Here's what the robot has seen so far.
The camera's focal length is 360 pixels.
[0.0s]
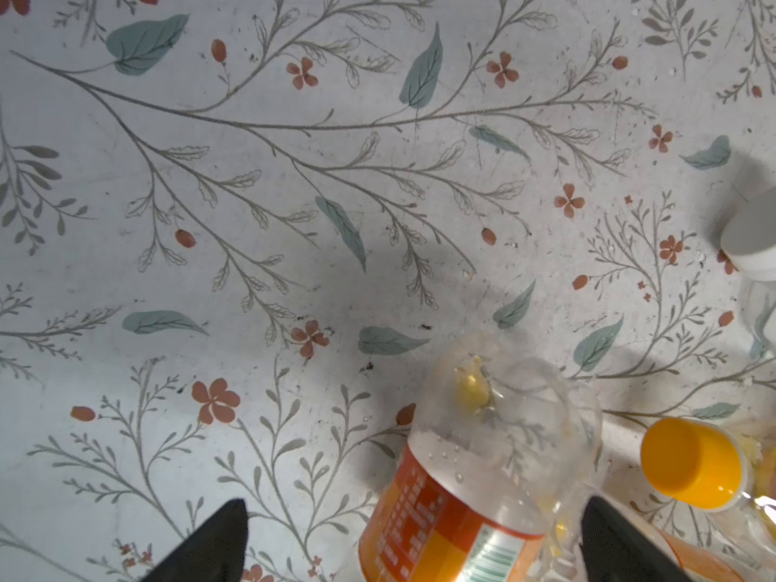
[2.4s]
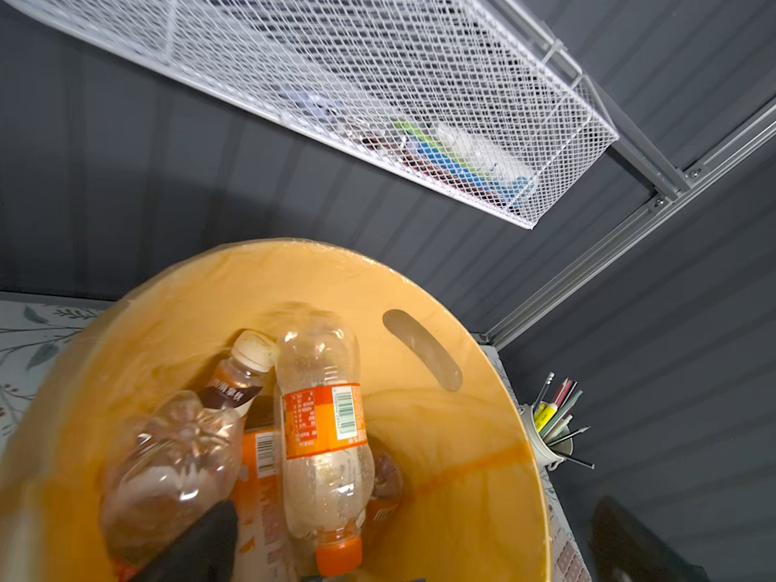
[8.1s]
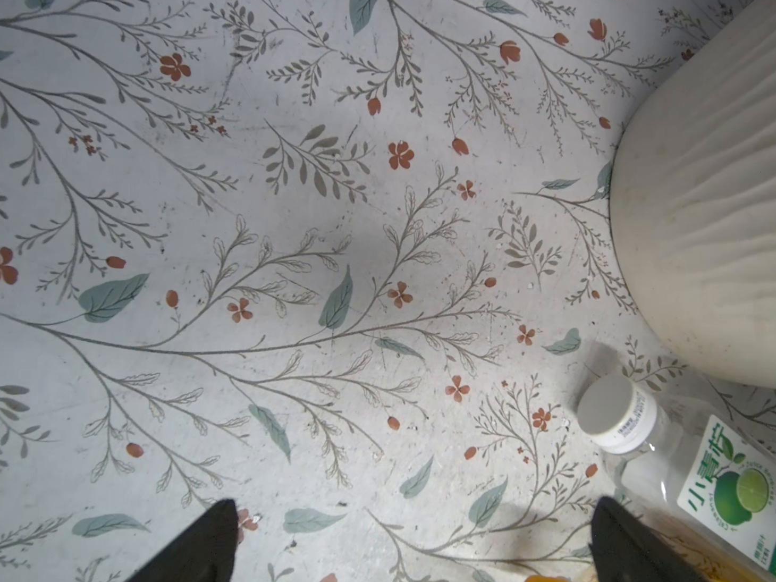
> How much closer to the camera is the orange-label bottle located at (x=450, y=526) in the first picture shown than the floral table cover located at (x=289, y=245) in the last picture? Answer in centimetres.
8.8
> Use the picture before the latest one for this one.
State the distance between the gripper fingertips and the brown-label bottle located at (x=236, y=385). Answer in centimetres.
20.8
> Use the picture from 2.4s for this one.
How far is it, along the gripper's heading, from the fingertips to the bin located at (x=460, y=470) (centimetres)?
15.3
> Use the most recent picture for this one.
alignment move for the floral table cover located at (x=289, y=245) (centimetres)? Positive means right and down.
-6.6, -3.1
